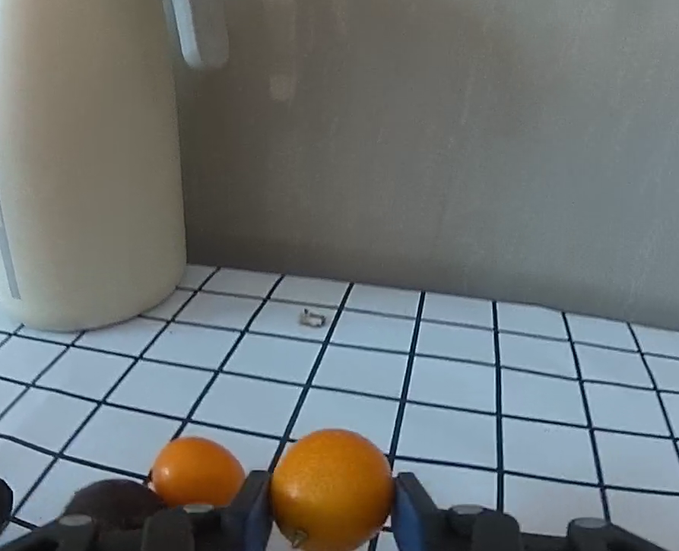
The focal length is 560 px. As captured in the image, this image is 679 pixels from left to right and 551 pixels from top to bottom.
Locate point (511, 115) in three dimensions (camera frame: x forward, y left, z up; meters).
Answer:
(0.337, -0.107, 0.103)

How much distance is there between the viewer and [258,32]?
0.349 metres

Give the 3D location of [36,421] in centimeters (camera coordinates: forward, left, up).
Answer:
(24.0, 14.8, -6.7)

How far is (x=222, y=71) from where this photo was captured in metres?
0.363

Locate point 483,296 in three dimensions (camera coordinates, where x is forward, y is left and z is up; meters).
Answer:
(0.386, -0.100, -0.013)

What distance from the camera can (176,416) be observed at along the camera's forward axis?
0.250 meters

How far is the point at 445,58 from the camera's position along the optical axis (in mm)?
332

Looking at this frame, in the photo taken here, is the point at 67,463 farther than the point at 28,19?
No

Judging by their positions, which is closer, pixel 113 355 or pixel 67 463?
pixel 67 463

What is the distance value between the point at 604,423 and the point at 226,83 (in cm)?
31.2

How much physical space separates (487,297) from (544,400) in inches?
4.93

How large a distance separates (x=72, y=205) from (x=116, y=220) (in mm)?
27

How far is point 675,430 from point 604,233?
147mm

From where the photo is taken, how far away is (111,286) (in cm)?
30.7

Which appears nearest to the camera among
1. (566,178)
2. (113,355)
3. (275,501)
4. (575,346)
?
(275,501)

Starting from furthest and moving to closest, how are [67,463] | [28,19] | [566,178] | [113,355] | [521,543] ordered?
[566,178] → [113,355] → [28,19] → [67,463] → [521,543]

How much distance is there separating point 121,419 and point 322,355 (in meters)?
0.112

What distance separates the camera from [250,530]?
0.329 feet

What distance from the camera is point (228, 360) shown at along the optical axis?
293mm

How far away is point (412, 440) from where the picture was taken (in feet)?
0.797

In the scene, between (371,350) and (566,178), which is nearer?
(371,350)

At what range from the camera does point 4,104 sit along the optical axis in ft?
0.828

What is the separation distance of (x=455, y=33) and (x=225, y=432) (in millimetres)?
265
